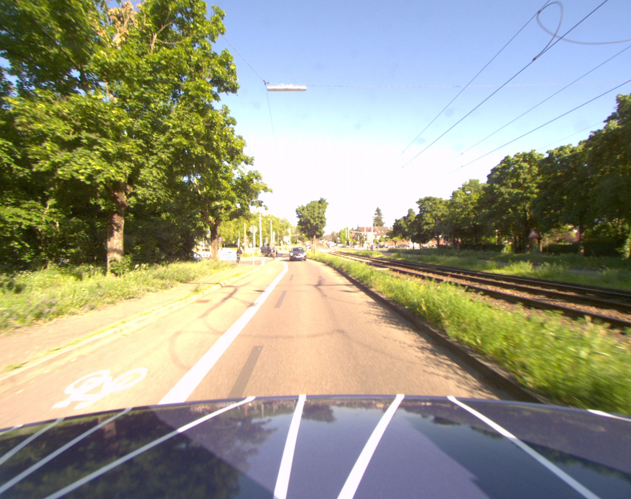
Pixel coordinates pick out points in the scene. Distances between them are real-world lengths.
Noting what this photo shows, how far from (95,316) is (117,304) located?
1.41 m

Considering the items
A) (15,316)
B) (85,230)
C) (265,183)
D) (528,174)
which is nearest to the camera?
(15,316)

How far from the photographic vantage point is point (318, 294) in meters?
10.4

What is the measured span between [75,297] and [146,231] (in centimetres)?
1348

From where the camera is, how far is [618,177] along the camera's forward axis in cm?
1976

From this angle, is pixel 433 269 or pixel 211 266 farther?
pixel 433 269

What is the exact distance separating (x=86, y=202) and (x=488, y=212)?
40258mm

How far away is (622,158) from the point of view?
70.3ft

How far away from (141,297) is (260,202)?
17432 millimetres

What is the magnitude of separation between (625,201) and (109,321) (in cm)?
2652

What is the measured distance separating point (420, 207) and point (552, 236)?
23.1 meters

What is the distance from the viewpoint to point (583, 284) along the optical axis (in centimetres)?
1102

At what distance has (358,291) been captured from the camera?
10.7m

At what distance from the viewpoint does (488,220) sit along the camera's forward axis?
36492 mm

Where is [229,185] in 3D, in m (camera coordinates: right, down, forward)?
(-6.02, -4.43, 19.80)

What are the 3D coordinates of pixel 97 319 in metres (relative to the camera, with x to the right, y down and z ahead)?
(-5.04, 1.61, 6.42)

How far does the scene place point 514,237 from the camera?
5531 centimetres

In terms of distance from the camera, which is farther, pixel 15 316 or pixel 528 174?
pixel 528 174

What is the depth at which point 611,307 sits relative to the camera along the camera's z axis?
8396 mm

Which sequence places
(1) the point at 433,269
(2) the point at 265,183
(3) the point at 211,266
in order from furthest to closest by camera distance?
(2) the point at 265,183, (1) the point at 433,269, (3) the point at 211,266

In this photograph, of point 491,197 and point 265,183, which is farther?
point 491,197

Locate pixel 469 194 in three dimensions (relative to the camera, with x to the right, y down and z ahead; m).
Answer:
(23.52, -8.44, 45.90)

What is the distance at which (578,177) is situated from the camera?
24275 mm
